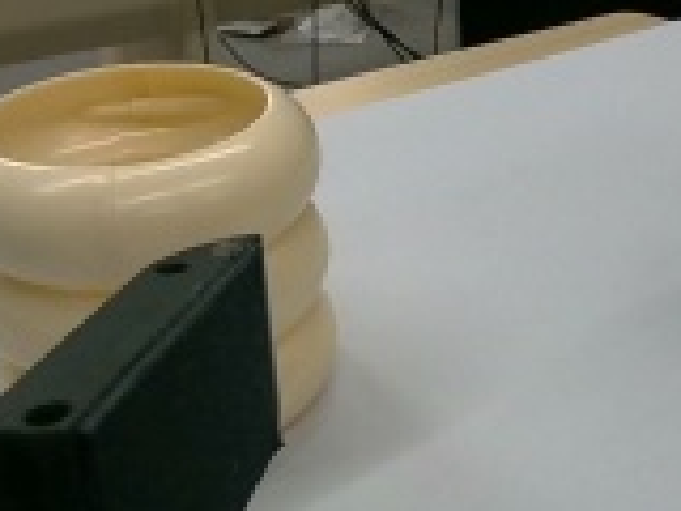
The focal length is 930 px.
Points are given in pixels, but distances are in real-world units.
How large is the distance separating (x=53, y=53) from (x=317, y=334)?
161.9 cm

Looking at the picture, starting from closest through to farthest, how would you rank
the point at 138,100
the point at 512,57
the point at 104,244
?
the point at 104,244, the point at 138,100, the point at 512,57

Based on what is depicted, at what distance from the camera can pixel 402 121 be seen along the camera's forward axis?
0.524 m

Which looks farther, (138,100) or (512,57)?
(512,57)

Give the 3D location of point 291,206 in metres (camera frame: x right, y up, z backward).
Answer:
(-0.012, 0.014, -0.270)

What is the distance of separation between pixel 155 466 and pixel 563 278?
0.309 metres

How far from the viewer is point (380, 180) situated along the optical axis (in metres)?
0.458

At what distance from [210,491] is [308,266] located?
0.200 metres

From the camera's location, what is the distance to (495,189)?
17.48 inches

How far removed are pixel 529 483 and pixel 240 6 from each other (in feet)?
5.695

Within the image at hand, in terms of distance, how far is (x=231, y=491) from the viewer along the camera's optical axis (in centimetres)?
9.4

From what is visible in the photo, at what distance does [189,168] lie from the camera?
25.0cm

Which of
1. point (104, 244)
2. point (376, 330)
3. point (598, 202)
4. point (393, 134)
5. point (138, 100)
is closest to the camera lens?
point (104, 244)

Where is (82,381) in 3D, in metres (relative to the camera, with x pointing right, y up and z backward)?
(-0.018, -0.009, -0.075)

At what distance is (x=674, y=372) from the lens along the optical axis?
31.1 centimetres

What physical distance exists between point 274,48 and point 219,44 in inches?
16.64

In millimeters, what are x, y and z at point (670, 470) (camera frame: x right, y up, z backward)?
(100, -66, -271)

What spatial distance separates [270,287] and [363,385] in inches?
2.51

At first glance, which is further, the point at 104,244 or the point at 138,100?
the point at 138,100

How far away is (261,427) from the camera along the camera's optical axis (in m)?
0.100

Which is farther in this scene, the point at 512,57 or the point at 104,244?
the point at 512,57

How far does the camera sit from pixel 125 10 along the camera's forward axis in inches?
71.44

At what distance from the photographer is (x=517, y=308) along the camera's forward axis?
1.162 ft
